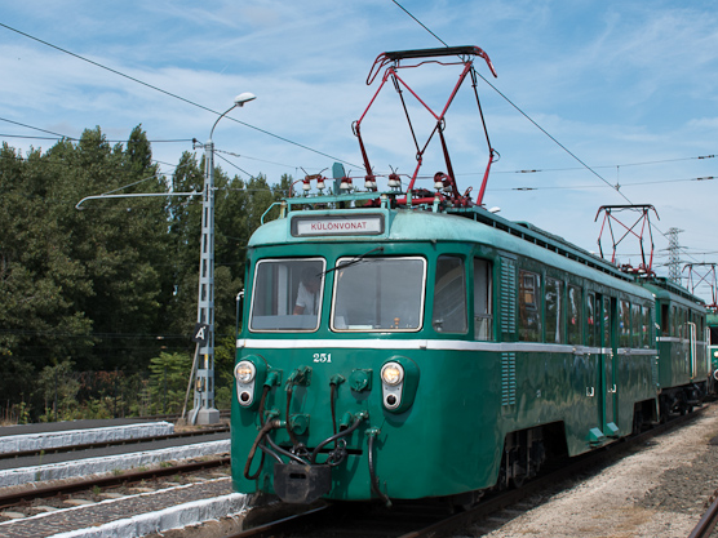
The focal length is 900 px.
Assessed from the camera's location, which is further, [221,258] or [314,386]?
[221,258]

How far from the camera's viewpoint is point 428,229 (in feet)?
27.5

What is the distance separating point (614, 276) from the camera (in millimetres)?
15716

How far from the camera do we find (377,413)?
26.4 feet

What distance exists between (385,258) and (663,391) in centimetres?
1461

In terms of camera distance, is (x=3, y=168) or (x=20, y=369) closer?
(x=20, y=369)

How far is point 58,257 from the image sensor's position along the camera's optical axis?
40423mm

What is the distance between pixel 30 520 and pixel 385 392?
12.8 ft

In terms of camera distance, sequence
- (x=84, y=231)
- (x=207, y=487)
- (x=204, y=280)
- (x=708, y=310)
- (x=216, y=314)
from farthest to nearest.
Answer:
(x=216, y=314)
(x=84, y=231)
(x=708, y=310)
(x=204, y=280)
(x=207, y=487)

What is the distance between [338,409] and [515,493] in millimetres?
3264

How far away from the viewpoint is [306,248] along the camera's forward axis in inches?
344

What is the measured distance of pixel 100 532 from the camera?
7.87 m

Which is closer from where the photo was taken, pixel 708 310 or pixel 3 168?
pixel 708 310

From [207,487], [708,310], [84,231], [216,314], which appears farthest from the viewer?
[216,314]

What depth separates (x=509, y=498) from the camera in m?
10.2

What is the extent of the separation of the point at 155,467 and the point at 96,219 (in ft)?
110

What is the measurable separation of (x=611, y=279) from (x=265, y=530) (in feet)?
26.7

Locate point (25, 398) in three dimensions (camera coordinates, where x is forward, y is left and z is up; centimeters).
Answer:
(3529, 1274, -493)

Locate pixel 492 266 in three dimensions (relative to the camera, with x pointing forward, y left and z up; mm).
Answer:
(8968, -1339, 26)

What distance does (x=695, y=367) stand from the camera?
25.0 meters

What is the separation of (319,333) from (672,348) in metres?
14.5

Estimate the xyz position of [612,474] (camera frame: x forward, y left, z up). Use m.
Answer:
(12.94, -3.67, -2.97)

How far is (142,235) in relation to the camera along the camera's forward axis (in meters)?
47.8
